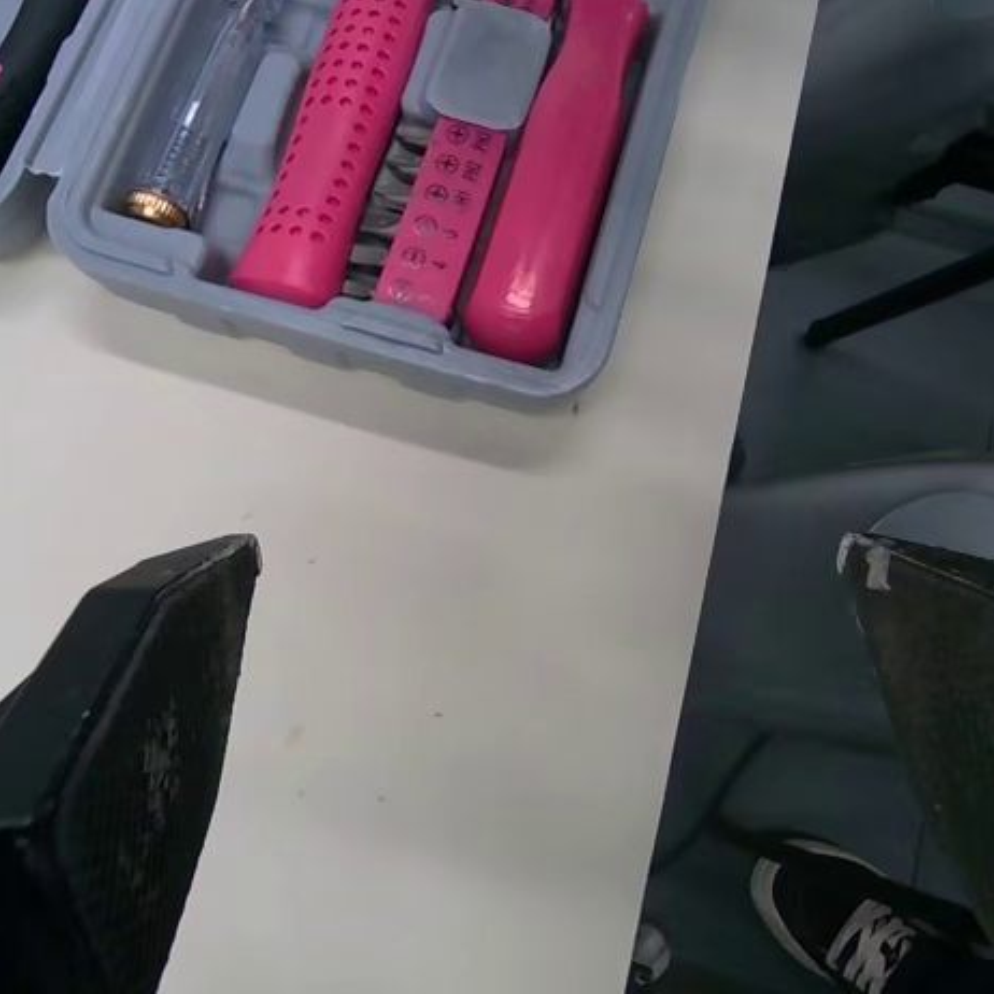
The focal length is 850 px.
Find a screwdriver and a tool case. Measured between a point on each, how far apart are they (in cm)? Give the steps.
Screwdriver: at (523, 300), depth: about 17.6 cm
Tool case: at (59, 188), depth: about 17.6 cm
Difference across the image: about 10.0 cm
Depth difference = 17.6 - 17.6 = 0.0 cm
Straight-line distance = sqrt(difference across the image^2 + depth difference^2) = sqrt(10.0^2 + 0.0^2) = 10.0 cm
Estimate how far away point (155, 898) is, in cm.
7.0
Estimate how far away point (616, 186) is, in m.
0.186
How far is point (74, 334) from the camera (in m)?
0.189
